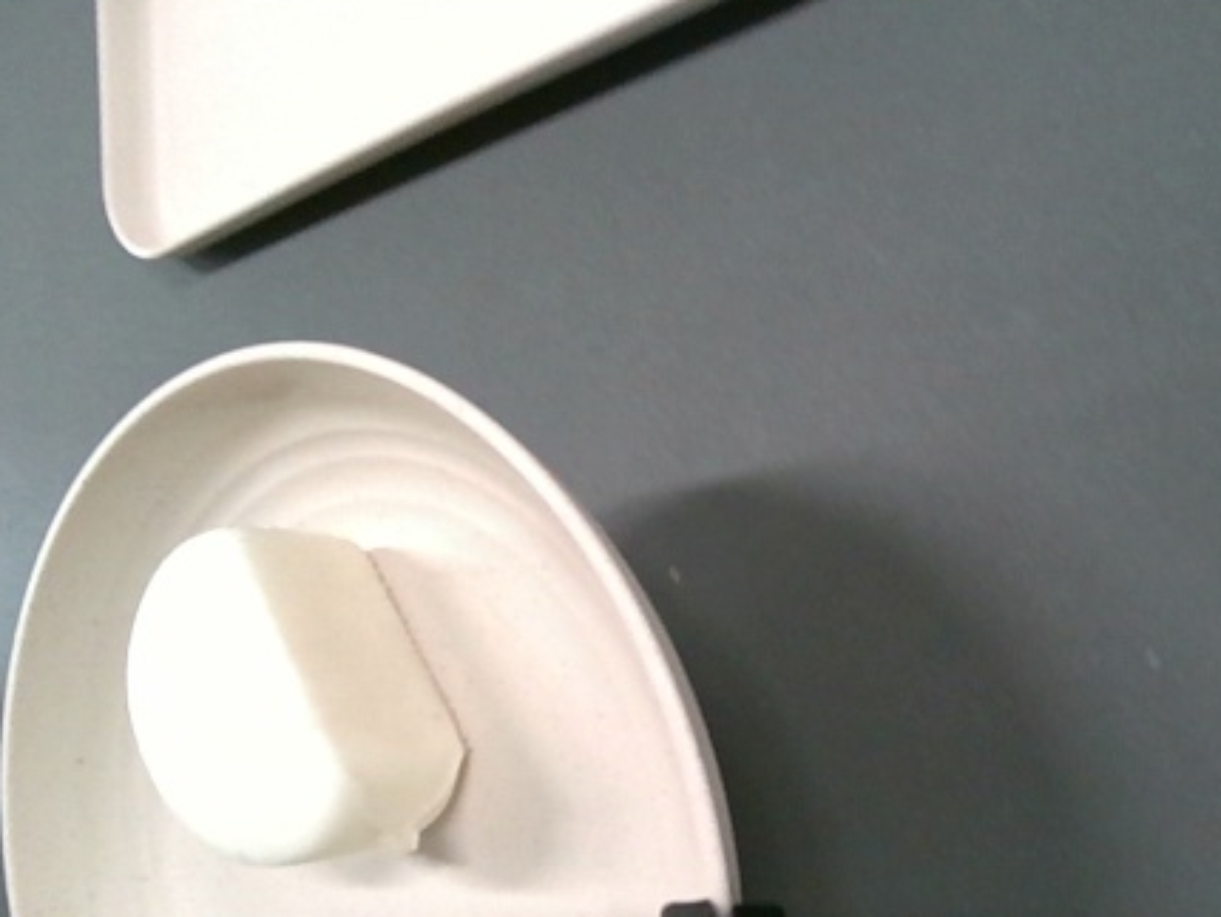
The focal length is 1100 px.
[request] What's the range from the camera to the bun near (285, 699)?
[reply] 18.9 cm
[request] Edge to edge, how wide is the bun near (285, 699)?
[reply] 5.3 cm
